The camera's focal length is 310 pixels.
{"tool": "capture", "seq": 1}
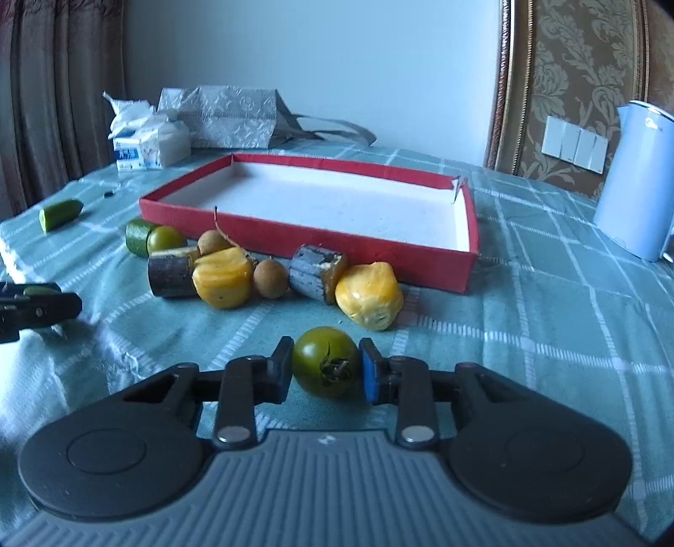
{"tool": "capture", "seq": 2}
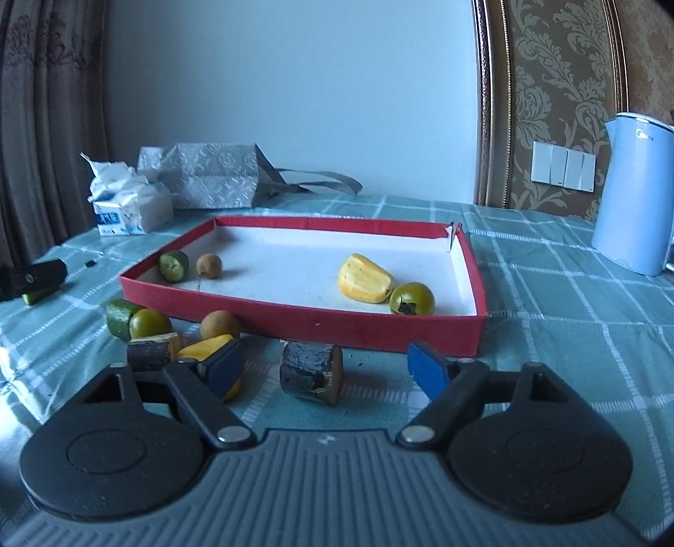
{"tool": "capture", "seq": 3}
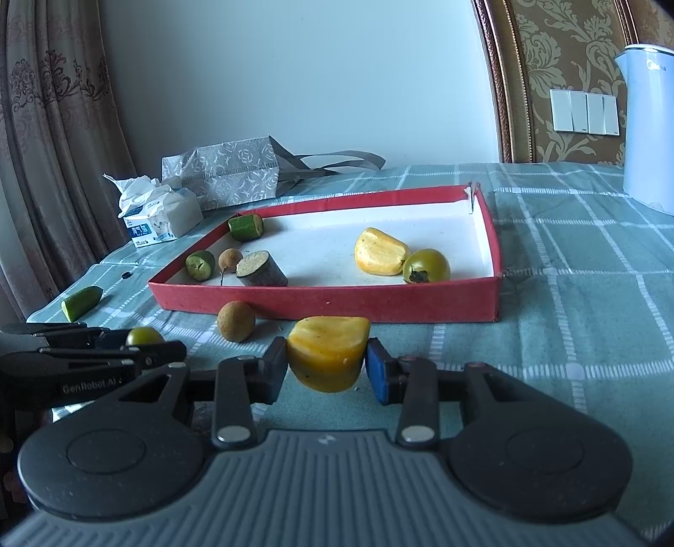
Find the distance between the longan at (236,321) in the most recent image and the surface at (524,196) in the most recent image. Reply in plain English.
The distance is about 37.8 cm.
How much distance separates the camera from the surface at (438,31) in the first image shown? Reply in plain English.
Roughly 55.5 cm from the viewpoint.
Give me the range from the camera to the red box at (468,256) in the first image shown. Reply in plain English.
It's about 20.5 cm away.
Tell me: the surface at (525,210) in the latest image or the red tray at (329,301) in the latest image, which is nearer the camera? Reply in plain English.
The red tray at (329,301) in the latest image is nearer the lens.
